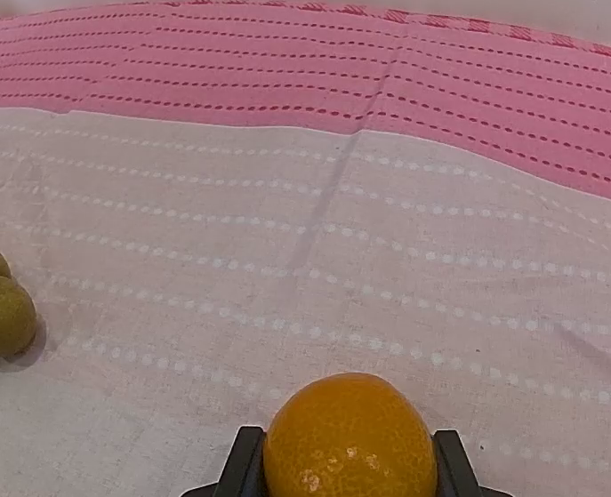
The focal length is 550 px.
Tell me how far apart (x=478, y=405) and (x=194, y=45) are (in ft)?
0.821

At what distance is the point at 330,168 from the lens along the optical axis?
203mm

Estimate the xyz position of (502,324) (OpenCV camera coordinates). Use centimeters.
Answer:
(5.6, 2.1, 14.9)

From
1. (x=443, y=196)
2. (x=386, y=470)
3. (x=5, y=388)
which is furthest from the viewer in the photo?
(x=443, y=196)

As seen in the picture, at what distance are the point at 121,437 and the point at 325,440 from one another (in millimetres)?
61

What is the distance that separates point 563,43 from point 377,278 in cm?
22.1

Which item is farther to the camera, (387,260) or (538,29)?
(538,29)

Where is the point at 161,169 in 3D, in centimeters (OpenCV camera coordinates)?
(-5.7, -3.2, 21.0)

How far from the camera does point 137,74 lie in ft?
0.898

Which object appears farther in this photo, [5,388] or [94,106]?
[94,106]

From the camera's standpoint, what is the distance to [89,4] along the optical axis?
0.376 m

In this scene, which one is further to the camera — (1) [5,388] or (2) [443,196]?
(2) [443,196]

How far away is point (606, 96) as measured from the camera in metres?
0.244

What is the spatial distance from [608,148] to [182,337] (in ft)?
0.631

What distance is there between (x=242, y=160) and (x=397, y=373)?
10.9 centimetres

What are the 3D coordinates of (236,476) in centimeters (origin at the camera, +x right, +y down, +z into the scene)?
(-1.4, 4.3, 9.7)

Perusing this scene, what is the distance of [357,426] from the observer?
101 millimetres

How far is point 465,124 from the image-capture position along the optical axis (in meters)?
0.224

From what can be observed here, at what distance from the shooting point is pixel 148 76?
0.270m

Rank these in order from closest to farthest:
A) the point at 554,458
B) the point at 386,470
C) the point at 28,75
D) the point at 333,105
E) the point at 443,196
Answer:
1. the point at 386,470
2. the point at 554,458
3. the point at 443,196
4. the point at 333,105
5. the point at 28,75

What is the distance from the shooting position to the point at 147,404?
5.37 inches

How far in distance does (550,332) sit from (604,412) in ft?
0.096

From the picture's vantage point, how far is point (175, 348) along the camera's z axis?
0.489ft
